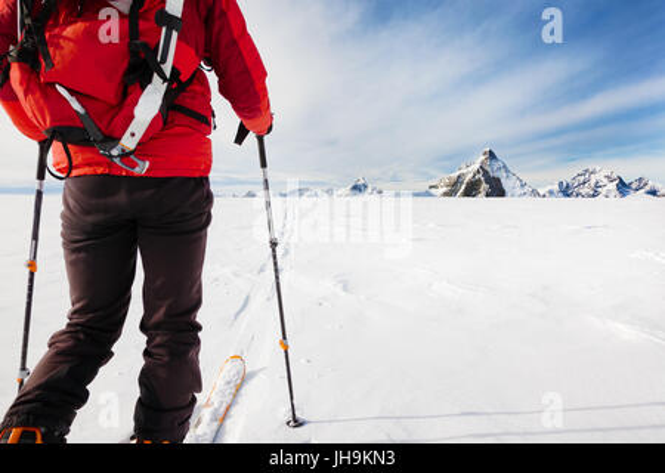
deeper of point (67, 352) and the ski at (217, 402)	The ski at (217, 402)
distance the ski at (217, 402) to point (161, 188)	90.6 cm
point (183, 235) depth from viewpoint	103.8 cm
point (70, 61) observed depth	83.1 cm
